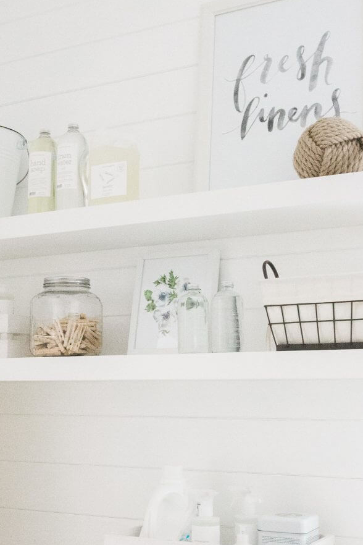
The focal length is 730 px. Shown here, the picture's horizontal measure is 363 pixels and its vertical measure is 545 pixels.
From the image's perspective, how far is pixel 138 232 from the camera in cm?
158

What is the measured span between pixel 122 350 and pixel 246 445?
0.37 meters

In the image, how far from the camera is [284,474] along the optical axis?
1515mm

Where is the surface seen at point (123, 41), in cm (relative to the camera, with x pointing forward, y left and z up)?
(187, 15, 58)

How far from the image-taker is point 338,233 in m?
1.54

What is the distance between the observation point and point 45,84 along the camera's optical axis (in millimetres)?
1958

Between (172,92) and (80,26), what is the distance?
14.2 inches

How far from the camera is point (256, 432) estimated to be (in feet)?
5.11

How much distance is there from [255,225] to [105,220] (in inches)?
12.4

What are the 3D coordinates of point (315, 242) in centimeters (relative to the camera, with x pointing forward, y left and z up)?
(156, -28, 6)

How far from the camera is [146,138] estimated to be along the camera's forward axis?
1.79 metres

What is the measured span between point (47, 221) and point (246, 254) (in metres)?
0.45

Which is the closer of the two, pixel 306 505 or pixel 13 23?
pixel 306 505

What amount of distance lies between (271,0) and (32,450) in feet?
3.98

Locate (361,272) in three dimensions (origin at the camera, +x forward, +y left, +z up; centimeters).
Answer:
(123, -30, 0)

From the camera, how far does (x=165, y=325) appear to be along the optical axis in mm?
1623

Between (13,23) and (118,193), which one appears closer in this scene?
(118,193)

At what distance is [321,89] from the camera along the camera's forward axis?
157 centimetres

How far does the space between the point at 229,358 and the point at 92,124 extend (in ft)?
2.62

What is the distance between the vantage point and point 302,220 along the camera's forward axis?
1.47m

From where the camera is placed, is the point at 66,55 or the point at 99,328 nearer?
the point at 99,328
